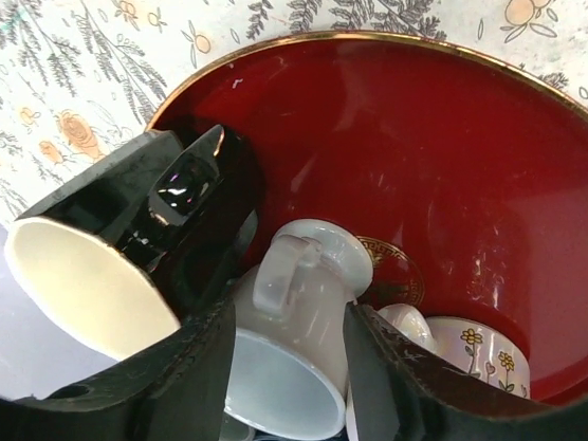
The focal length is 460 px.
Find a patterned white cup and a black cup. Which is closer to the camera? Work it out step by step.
Patterned white cup: at (478, 349), depth ≈ 24.7 cm
Black cup: at (129, 243), depth ≈ 15.8 cm
Comparison: 15.8 < 24.7
Answer: black cup
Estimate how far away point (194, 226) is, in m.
0.18
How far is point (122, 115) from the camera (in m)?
0.27
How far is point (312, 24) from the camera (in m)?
0.20
